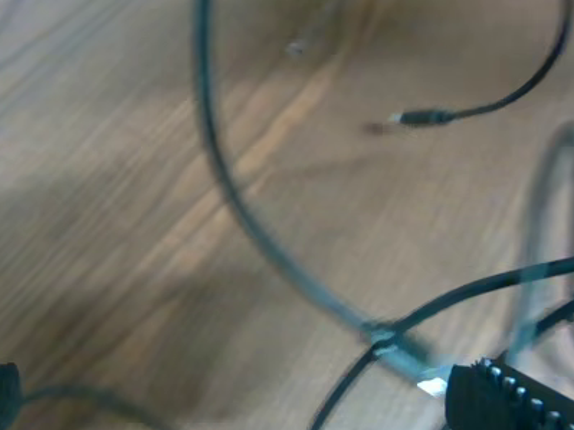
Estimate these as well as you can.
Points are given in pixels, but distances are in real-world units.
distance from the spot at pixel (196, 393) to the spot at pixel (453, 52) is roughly 317 mm
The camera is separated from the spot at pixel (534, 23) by 403 mm.
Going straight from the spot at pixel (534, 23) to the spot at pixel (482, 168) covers 156 mm.
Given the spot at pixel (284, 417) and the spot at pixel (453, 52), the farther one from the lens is the spot at pixel (453, 52).
